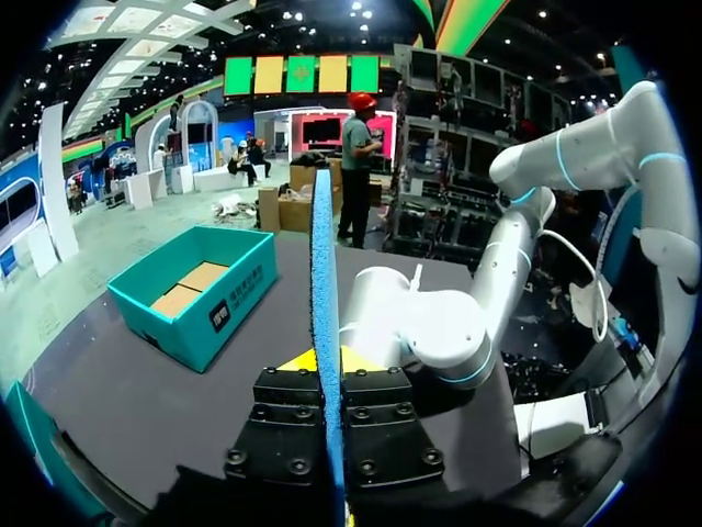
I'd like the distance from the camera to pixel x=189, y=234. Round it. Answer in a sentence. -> The distance from the camera to pixel x=189, y=234 is 0.6m.
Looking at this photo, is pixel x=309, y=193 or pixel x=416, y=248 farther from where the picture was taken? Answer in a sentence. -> For pixel x=309, y=193 versus pixel x=416, y=248, the deeper object is pixel x=309, y=193.
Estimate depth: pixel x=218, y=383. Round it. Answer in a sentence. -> The z-distance from the camera to pixel x=218, y=383 is 0.3m.
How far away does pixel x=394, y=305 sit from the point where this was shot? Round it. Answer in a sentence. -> The camera depth at pixel x=394, y=305 is 0.3m.
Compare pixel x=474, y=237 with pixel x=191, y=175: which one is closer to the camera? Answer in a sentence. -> Of pixel x=474, y=237 and pixel x=191, y=175, the camera is closer to pixel x=474, y=237.
